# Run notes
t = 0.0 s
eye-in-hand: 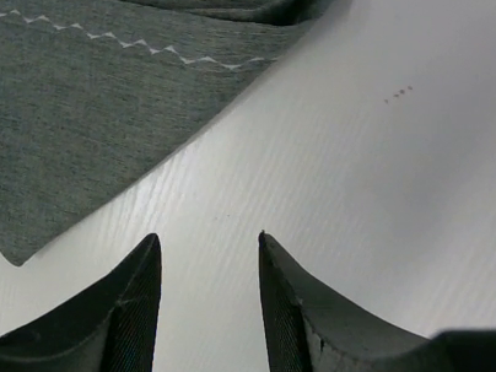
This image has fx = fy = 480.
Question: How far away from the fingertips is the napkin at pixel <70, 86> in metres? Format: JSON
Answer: {"value_m": 0.174}

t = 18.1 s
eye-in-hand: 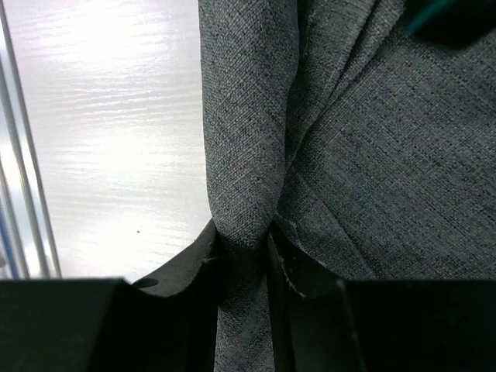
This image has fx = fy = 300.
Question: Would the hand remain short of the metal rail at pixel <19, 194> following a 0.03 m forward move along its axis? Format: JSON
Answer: {"value": true}

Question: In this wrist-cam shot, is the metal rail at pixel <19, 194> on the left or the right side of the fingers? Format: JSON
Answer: {"value": "left"}

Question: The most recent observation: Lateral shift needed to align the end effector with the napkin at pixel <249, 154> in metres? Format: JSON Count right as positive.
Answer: {"right_m": 0.003}

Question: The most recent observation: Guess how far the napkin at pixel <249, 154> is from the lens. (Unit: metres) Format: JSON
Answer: {"value_m": 0.114}

